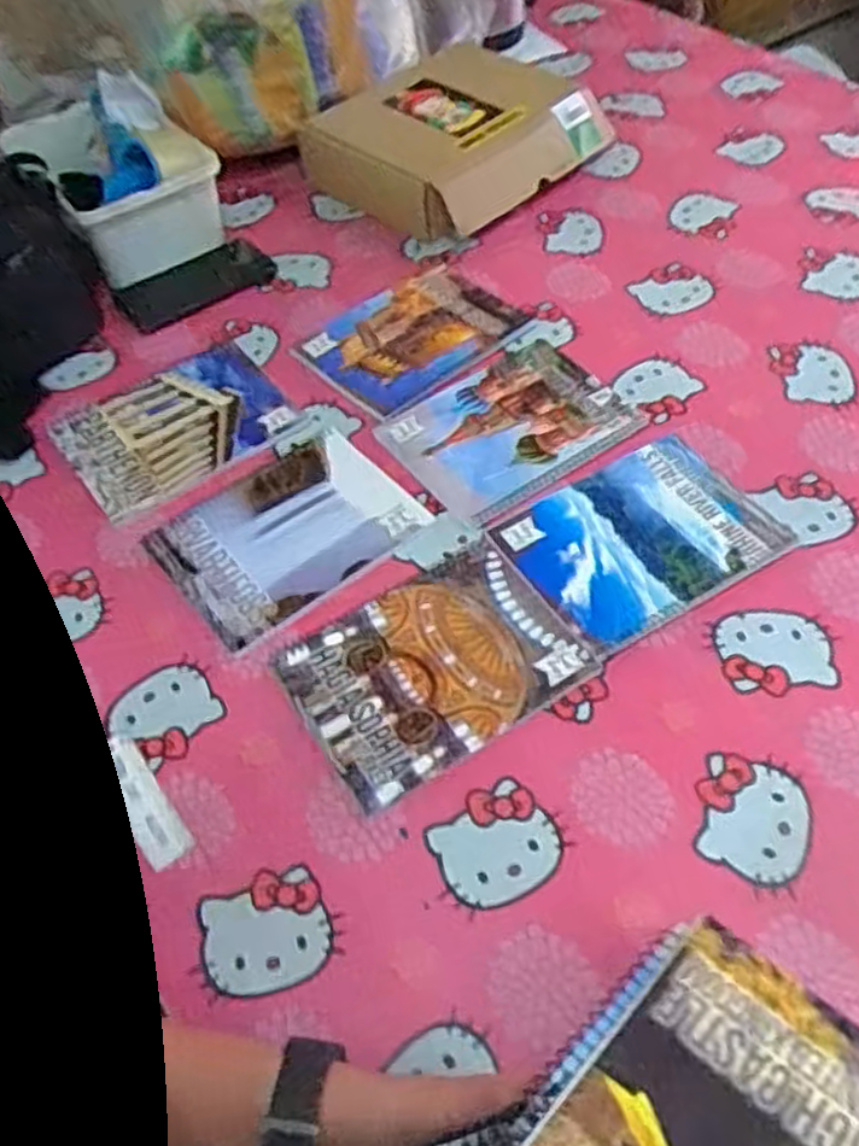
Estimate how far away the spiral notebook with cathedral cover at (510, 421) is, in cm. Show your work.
Opposite edges: (418, 483), (591, 376)
Physical size ≈ 18.2 cm
Apparent size = √((591 - 418)² + (483 - 376)²) = 203 px
Focal length ≈ 900 px
Distance = focal length · physical size / apparent size = 900 · 18.2 / 203 = 80.7 cm
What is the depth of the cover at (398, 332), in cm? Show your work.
Opposite edges: (297, 352), (527, 314)
Physical size ≈ 23.0 cm
Apparent size = √((527 - 297)² + (352 - 314)²) = 233 px
Distance = focal length · physical size / apparent size = 900 · 23.0 / 233 = 88.8 cm
